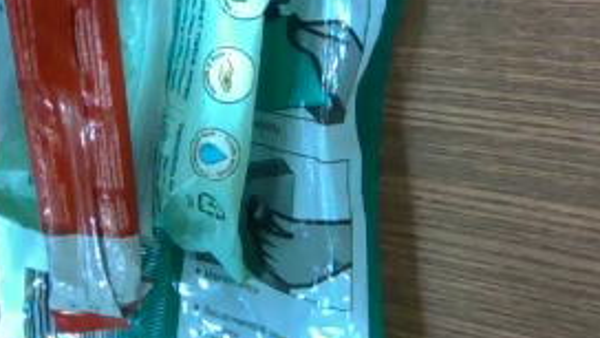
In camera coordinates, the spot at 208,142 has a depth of 16.3 cm.
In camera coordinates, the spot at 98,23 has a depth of 15.9 cm.
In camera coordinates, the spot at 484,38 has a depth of 17.7 cm.
